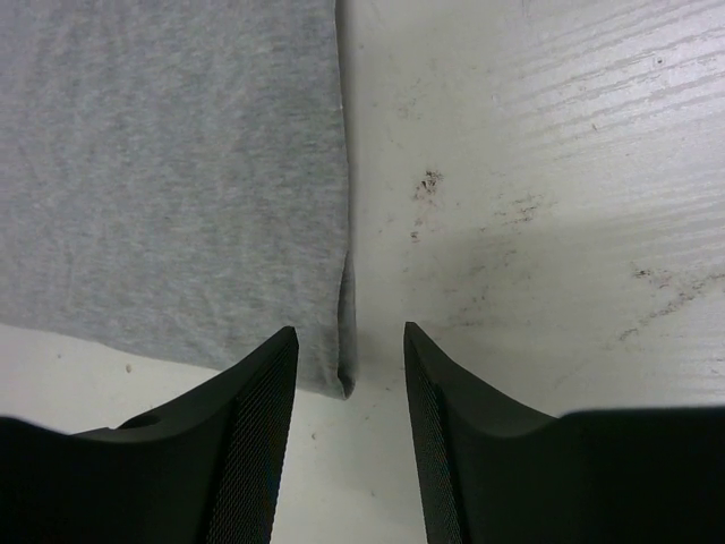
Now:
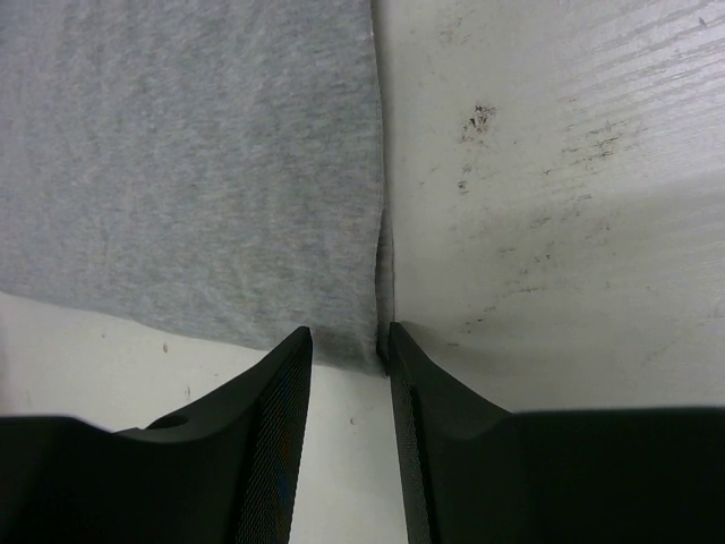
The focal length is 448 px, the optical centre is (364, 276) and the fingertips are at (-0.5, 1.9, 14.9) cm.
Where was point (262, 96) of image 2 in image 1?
[239, 146]
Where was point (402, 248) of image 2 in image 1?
[362, 286]
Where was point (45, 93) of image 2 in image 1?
[10, 116]
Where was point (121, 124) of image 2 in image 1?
[94, 154]
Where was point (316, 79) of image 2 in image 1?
[290, 138]
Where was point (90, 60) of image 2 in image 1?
[63, 92]
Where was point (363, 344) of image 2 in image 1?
[326, 368]
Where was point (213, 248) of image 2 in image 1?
[185, 277]
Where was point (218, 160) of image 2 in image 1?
[193, 197]
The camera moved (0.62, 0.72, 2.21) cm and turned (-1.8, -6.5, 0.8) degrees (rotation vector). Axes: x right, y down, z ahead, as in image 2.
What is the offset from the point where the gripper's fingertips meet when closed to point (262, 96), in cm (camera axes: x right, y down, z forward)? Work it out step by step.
Match in image 1: (239, 146)
Lens distortion: small
With the camera's turn undone = (239, 146) rotated by (1.8, 6.5, -0.8) degrees = (290, 135)
Disparity in y = 135 - 96 = 39 px
Pixels from centre = 135 - 276 = -141 px
Depth = (focal length · move down - pixels from centre · move ahead) / disparity = (448 · 0.72 - (-141) · 2.21) / 39 = (322.56 - (-311.61)) / 39 = 634.17 / 39 = 16.3 cm
Right of the camera = (x - centre x) · depth / focal length = (262 - 364) · 16.3 / 448 = -3.7 cm
Down from the camera = (y - centre y) · depth / focal length = (96 - 276) · 16.3 / 448 = -6.5 cm
Offset = (right, down, depth) - fingertips = (-3.7, -6.5, 16.3) - (-0.5, 1.9, 14.9) = (-3.2, -8.4, 1.4) cm
Between the fingers? no
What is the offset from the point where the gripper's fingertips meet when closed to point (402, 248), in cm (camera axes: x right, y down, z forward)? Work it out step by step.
Match in image 1: (362, 286)
Lens distortion: small
With the camera's turn undone = (362, 286) rotated by (1.8, 6.5, -0.8) degrees = (413, 272)
Disparity in y = 272 - 248 = 24 px
Pixels from centre = 272 - 276 = -4 px
Depth = (focal length · move down - pixels from centre · move ahead) / disparity = (448 · 0.72 - (-4) · 2.21) / 24 = (322.56 - (-8.84)) / 24 = 331.4 / 24 = 13.8 cm
Right of the camera = (x - centre x) · depth / focal length = (402 - 364) · 13.8 / 448 = 1.2 cm
Down from the camera = (y - centre y) · depth / focal length = (248 - 276) · 13.8 / 448 = -0.9 cm
Offset = (right, down, depth) - fingertips = (1.2, -0.9, 13.8) - (-0.5, 1.9, 14.9) = (1.7, -2.8, -1.1) cm
Between the fingers? no
